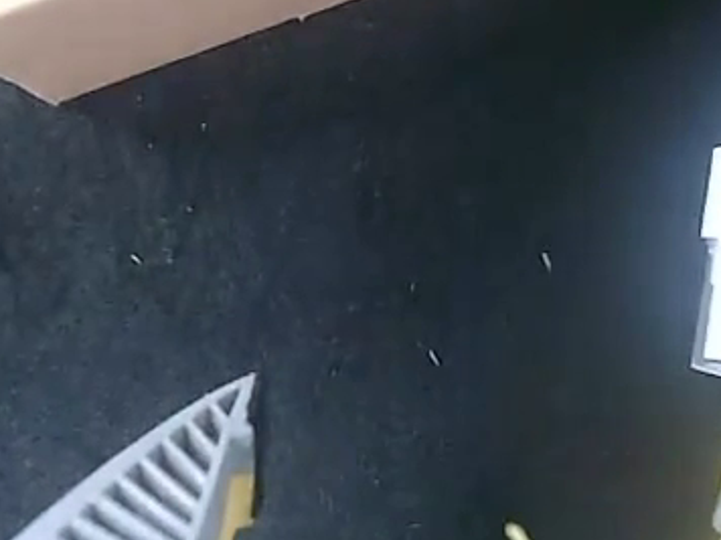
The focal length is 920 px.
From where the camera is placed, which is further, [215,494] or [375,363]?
[375,363]

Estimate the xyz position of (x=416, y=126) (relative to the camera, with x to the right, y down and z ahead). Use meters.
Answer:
(0.011, -0.030, 0.188)

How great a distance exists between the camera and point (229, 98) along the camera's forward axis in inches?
7.42

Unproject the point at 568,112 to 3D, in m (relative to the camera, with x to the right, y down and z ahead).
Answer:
(0.043, -0.032, 0.188)

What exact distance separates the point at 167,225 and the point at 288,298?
0.095 ft

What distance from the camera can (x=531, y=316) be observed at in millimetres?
185

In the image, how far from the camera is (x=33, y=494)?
0.600ft

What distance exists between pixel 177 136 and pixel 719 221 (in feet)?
0.357

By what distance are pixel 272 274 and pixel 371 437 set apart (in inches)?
1.52

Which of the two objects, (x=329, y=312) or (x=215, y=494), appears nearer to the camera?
(x=215, y=494)

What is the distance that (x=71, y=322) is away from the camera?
7.29 inches

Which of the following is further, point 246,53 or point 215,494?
point 246,53

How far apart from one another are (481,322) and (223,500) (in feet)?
0.286

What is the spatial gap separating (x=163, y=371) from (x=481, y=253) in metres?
0.068

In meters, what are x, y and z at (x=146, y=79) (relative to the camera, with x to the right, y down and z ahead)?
(-0.044, -0.039, 0.189)

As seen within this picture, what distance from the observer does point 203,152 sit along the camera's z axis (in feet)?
0.616

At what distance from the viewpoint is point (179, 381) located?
184 millimetres

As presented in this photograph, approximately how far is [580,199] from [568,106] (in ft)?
0.064

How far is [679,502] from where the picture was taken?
0.598 ft

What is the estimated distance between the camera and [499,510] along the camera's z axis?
18.2 centimetres

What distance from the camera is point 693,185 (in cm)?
18.7
